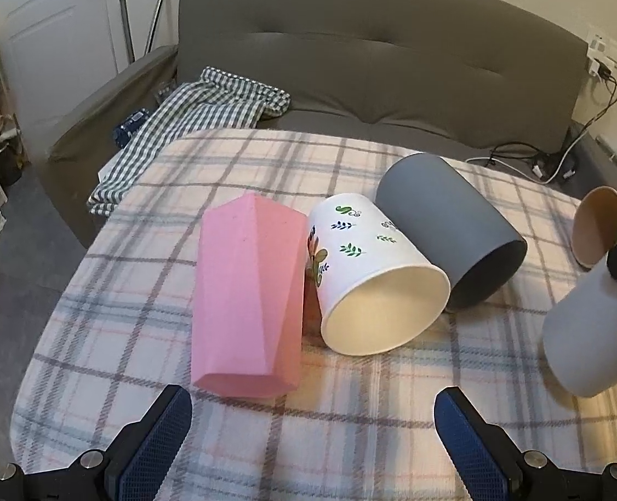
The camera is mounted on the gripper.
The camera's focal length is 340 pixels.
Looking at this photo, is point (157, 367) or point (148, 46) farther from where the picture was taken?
Point (148, 46).

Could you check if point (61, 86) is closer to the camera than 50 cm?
No.

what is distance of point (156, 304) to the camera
Roughly 20.5 cm.

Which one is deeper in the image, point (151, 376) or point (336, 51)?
Point (336, 51).

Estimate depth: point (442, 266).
Roughly 18.6 cm.

